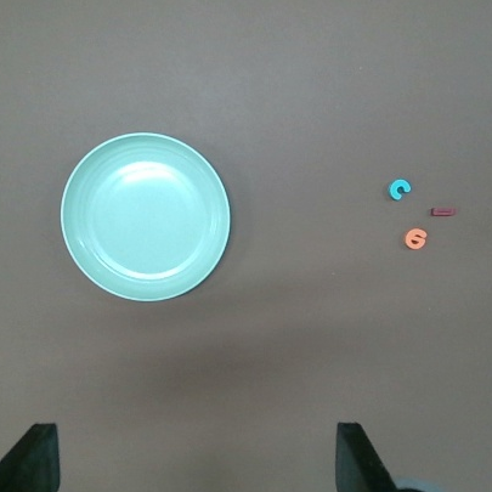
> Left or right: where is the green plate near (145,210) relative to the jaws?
Left, I think.
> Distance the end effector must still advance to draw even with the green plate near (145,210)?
Around 41.0 centimeters forward.
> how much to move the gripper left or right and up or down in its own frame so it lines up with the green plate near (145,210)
It's 9.0 centimeters left and 8.0 centimeters up in the gripper's frame.
